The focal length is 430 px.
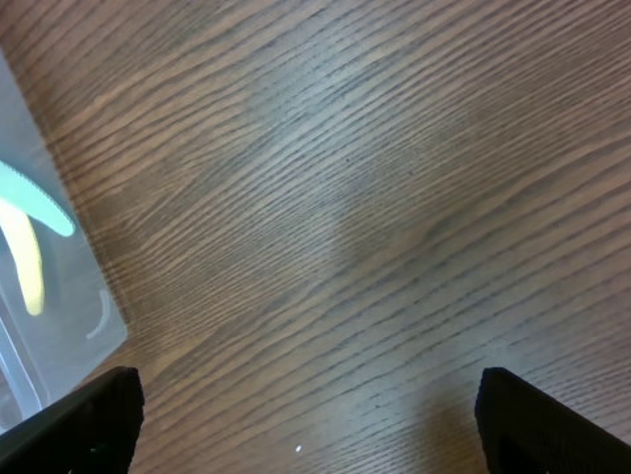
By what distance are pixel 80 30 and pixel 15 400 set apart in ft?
0.888

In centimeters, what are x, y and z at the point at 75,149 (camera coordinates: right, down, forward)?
(-15.4, -5.6, 26.8)

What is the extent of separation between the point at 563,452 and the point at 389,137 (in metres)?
0.194

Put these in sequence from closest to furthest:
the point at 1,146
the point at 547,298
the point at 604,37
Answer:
1. the point at 604,37
2. the point at 547,298
3. the point at 1,146

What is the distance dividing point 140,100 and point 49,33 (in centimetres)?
7.2

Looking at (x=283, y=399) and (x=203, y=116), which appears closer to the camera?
(x=203, y=116)

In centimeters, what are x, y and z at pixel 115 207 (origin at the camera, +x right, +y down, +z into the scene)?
(-13.0, -1.9, 27.1)

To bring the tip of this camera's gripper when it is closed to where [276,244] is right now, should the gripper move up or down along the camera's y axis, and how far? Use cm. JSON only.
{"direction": "up", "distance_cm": 3.0}

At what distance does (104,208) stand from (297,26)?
16.5 centimetres

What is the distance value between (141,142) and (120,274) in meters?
0.088

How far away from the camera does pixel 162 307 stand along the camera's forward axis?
0.917 ft

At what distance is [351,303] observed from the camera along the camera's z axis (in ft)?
0.850

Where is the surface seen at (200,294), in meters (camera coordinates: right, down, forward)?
(-0.074, 0.037, 0.273)

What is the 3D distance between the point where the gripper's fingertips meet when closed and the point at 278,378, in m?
0.191

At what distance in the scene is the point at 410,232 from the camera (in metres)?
0.246

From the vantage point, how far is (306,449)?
0.927 feet

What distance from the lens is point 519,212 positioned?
0.235 meters

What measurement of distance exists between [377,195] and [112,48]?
7.18 inches

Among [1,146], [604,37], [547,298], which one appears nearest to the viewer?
[604,37]

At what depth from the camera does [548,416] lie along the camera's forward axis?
2.78 inches

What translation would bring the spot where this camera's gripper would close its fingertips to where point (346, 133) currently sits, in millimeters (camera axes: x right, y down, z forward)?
(20, -93, 146)

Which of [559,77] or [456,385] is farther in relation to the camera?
[456,385]

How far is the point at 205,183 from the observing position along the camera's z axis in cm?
25.9

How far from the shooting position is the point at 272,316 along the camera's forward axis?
0.882ft

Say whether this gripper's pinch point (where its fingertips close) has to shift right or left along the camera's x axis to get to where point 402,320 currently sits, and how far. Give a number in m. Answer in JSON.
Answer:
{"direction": "right", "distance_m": 0.055}

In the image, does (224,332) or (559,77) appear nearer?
(559,77)

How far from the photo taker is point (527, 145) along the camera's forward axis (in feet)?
0.748
